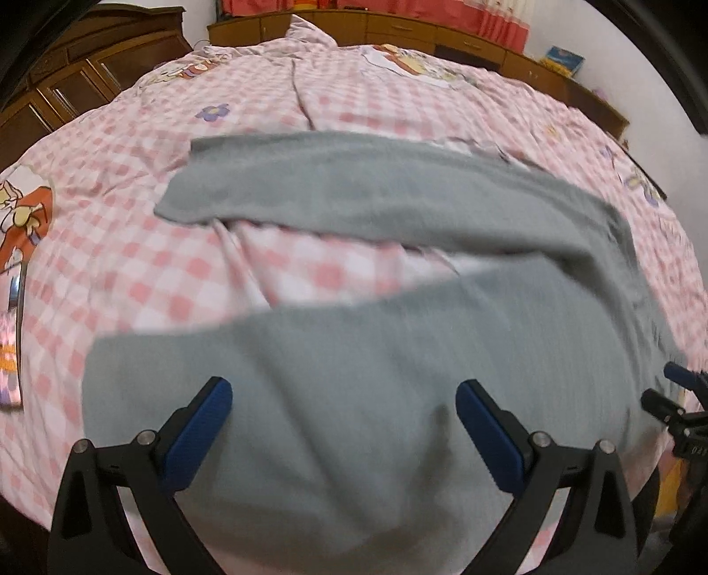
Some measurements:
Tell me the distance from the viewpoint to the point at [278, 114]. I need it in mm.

About 277 millimetres

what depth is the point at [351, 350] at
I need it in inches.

About 5.5 inches

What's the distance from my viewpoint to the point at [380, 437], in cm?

About 11.6 centimetres

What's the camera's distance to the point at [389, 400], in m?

About 0.127 metres

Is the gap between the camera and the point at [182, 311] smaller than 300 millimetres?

Yep

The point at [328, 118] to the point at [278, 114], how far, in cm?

About 6.4 centimetres

